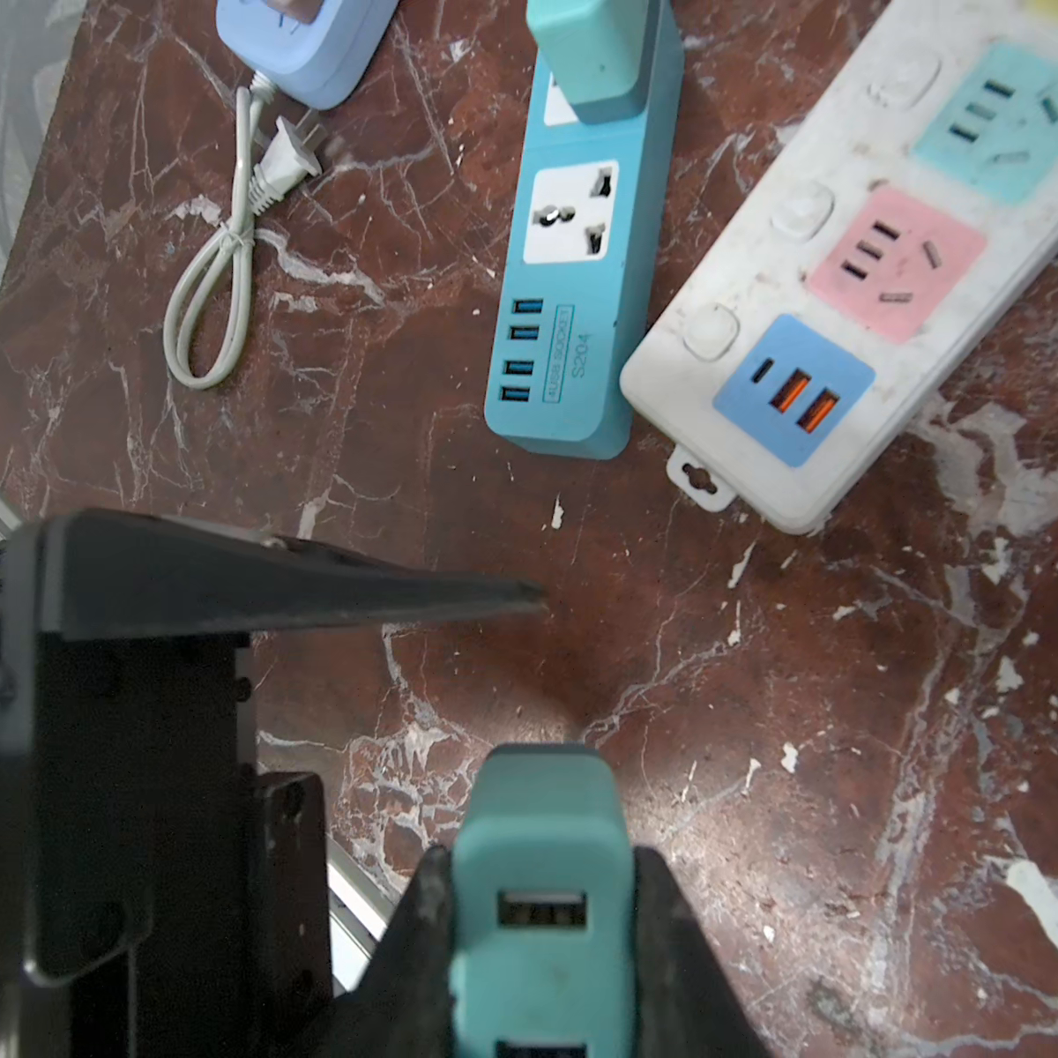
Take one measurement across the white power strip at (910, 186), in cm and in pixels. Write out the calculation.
Physical span ≈ 8.0 cm
Edges: (816, 105), (1025, 286)
Span in the image = sqrt((1025 - 816)^2 + (286 - 105)^2) = 276 px
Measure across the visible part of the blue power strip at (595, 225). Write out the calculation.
Physical span ≈ 5.6 cm
Edges: (514, 213), (658, 235)
Span in the image = sqrt((658 - 514)^2 + (235 - 213)^2) = 146 px
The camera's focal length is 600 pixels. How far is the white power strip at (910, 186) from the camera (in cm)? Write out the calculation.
Depth = focal length * physical span / span in the image = 600 * 8.0 / 276 = 17.4 cm
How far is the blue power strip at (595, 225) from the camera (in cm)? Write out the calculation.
Depth = focal length * physical span / span in the image = 600 * 5.6 / 146 = 23.0 cm
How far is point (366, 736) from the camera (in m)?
0.283
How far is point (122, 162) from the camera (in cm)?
41.1
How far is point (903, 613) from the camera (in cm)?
19.2
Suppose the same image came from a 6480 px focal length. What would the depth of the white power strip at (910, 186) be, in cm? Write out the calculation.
Depth = focal length * physical span / span in the image = 6480 * 8.0 / 276 = 187.8 cm
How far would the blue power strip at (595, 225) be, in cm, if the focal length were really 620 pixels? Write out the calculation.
Depth = focal length * physical span / span in the image = 620 * 5.6 / 146 = 23.8 cm
